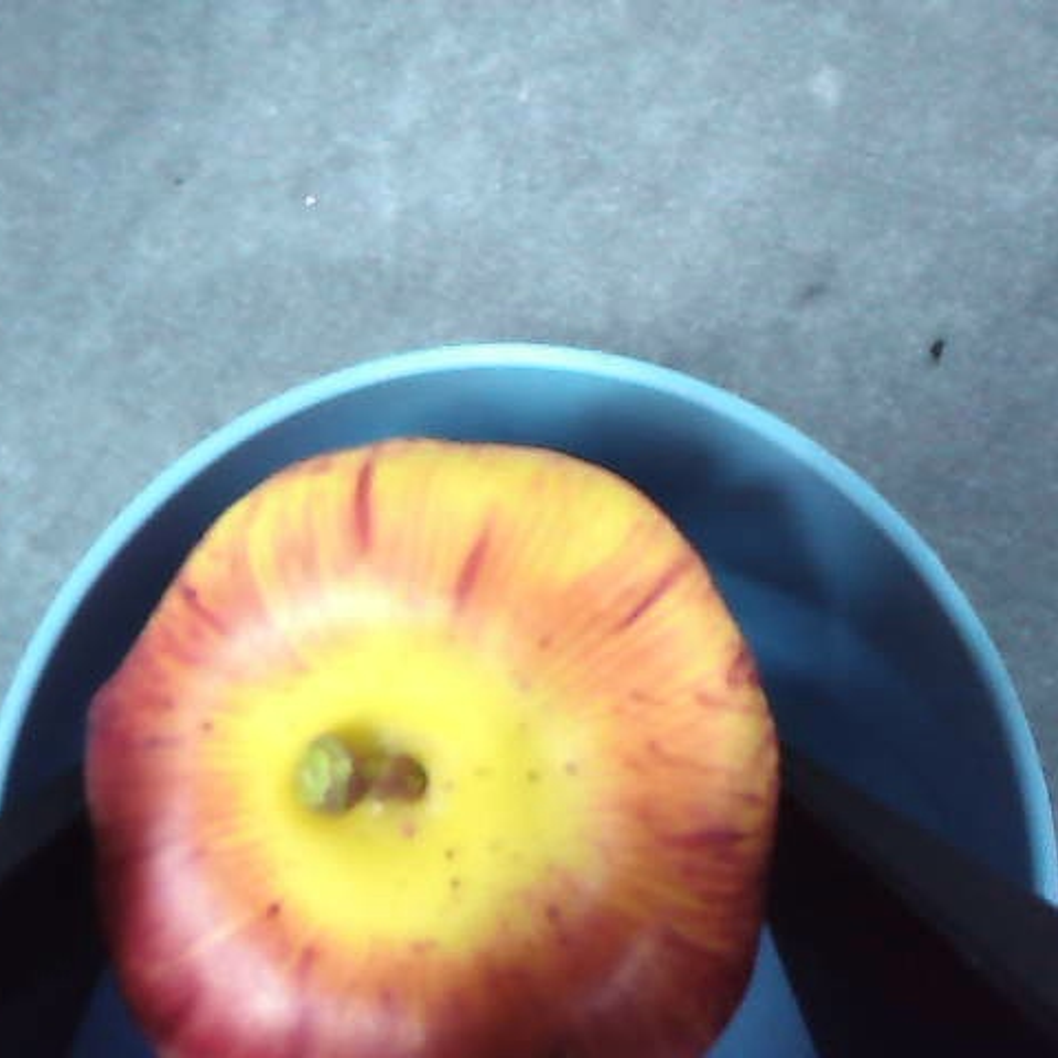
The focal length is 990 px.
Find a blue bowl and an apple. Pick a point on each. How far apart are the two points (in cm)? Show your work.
Blue bowl: at (889, 684), depth ≈ 12.4 cm
Apple: at (433, 748), depth ≈ 8.4 cm
Difference in the image plane ≈ 5.6 cm
Depth difference = 12.4 - 8.4 = 4.0 cm
Total distance = √(difference in the image plane² + depth difference²) = √(5.6² + 4.0²) = 6.9 cm
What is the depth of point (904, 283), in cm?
18.2
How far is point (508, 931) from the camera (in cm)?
8.0
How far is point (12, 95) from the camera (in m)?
0.197
